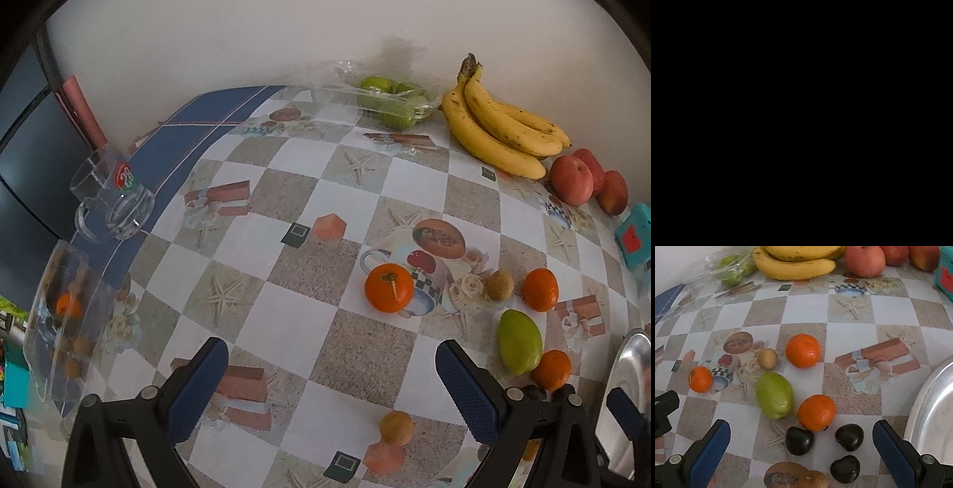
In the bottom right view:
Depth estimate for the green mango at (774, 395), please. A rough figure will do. 168 mm.
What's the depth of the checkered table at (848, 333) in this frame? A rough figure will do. Close to 227 mm.
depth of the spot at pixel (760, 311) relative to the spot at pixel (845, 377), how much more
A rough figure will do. Roughly 80 mm.
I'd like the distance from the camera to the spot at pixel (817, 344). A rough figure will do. About 201 mm from the camera.
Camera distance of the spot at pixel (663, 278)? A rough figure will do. Roughly 457 mm.
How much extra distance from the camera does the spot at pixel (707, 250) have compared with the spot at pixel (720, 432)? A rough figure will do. Close to 292 mm.
